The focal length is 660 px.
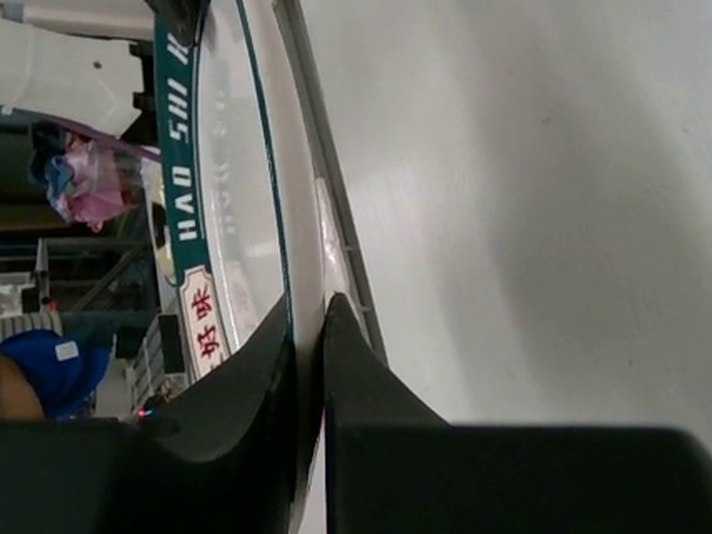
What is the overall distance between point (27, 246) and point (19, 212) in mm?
653

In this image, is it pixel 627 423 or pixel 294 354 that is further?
pixel 627 423

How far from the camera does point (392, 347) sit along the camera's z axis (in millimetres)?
467

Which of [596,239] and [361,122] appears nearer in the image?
[596,239]

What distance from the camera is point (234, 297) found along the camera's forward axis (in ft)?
0.79

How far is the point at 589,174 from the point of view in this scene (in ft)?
1.02

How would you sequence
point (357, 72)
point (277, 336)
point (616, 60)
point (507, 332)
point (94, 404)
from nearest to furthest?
1. point (277, 336)
2. point (616, 60)
3. point (507, 332)
4. point (357, 72)
5. point (94, 404)

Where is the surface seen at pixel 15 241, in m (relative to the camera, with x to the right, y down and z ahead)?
(-1.859, -0.142, 3.517)

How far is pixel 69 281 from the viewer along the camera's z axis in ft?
11.23

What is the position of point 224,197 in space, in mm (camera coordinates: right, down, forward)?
(-47, -25, 231)

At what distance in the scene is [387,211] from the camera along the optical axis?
1.534 ft

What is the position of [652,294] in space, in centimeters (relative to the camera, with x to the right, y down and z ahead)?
(12.8, 1.2, 28.4)

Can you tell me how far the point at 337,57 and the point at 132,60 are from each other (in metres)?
0.17

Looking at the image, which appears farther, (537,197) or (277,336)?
(537,197)

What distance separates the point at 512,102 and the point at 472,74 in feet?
0.13

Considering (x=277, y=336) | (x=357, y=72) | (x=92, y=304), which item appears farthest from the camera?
(x=92, y=304)

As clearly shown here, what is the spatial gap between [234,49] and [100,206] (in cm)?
254.4

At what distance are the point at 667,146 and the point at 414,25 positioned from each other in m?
0.21

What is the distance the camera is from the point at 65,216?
2.54 m

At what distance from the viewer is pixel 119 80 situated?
516 millimetres

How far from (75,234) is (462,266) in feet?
12.04

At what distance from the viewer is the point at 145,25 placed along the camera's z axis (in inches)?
35.32

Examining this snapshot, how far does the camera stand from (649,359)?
11.31 inches
